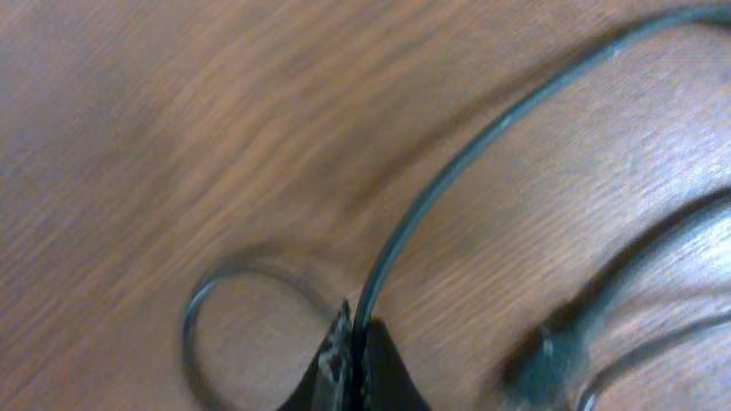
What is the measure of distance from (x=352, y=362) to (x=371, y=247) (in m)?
0.045

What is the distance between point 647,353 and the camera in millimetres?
103

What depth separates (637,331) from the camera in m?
0.103

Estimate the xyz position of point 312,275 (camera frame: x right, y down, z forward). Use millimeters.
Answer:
(-17, 22, 116)

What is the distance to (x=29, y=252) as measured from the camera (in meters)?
0.132

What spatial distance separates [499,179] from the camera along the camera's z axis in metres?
0.106

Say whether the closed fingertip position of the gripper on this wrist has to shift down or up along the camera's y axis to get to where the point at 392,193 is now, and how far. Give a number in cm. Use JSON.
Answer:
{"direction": "up", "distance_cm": 3.8}

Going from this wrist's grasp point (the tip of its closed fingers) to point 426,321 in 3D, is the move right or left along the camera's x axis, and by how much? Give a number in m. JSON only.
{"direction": "right", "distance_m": 0.019}

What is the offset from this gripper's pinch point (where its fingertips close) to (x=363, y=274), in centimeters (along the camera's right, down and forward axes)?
(0.0, -1.3, 1.8)

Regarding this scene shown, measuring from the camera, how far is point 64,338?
0.131 m

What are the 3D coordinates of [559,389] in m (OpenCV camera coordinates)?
(0.056, 0.053, 0.106)

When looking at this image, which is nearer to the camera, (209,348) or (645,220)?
(645,220)

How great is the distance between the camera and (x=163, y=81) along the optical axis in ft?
0.395

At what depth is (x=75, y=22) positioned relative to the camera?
0.408 ft

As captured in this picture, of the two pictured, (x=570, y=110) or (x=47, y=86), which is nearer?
(x=570, y=110)

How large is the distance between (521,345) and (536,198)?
43 millimetres

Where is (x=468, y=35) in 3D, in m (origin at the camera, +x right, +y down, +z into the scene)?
(0.029, -0.049, 0.105)

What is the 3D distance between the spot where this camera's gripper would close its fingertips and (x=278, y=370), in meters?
0.041

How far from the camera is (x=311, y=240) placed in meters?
0.115

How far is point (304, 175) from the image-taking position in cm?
11.5

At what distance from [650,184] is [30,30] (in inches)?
7.99

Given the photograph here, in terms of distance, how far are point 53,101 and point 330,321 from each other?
0.400ft

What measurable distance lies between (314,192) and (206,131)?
1.61 inches

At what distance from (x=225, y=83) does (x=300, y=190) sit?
0.137 feet

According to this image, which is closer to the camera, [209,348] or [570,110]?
[570,110]
